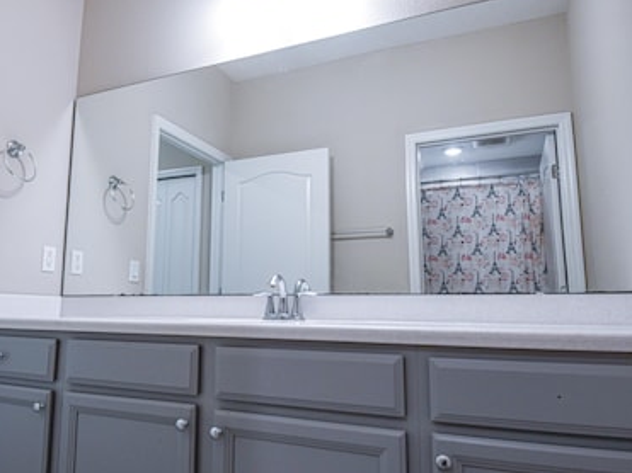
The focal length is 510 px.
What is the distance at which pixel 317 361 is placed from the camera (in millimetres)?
1166

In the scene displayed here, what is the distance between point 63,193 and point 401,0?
1.60m

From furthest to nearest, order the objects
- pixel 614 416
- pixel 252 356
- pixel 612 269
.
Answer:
pixel 612 269, pixel 252 356, pixel 614 416

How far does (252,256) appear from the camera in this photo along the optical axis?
1.94 metres

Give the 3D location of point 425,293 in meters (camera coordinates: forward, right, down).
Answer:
(1.69, 0.34, 0.18)

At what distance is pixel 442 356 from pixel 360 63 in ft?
3.90

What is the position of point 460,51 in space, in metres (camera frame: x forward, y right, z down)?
(1.77, 0.47, -0.61)

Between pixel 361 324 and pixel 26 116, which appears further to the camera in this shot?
pixel 26 116

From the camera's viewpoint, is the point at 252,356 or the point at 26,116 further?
the point at 26,116

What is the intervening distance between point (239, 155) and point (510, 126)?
0.97m

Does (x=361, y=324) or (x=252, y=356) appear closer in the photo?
(x=252, y=356)

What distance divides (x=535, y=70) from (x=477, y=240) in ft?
1.82

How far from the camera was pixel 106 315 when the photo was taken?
2103 millimetres

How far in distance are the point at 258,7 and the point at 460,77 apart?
0.86 meters

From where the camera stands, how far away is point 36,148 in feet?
6.80

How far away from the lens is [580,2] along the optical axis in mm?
1642

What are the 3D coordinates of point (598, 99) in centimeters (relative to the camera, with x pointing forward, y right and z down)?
(161, 81, -40)

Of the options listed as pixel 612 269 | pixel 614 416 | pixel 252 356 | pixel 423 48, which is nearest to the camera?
pixel 614 416

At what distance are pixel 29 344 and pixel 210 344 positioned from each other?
2.12 ft

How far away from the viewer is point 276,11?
2.02m

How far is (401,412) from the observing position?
110 cm

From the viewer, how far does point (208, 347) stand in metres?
1.28

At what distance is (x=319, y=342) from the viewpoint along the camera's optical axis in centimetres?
117
